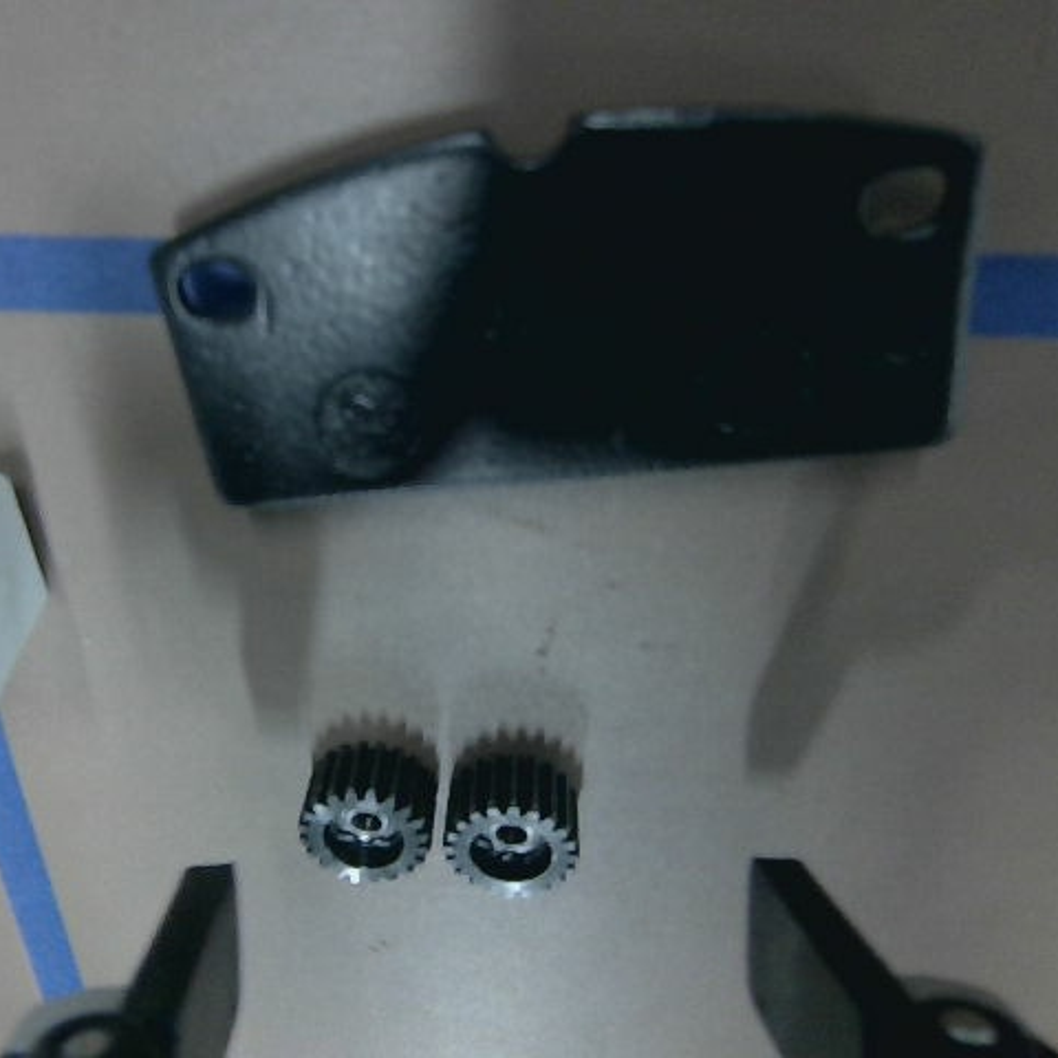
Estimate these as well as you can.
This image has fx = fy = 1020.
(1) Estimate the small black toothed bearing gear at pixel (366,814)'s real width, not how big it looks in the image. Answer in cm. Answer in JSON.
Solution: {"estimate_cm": 2.2}
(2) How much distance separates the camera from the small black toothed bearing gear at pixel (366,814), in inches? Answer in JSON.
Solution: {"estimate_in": 6.8}
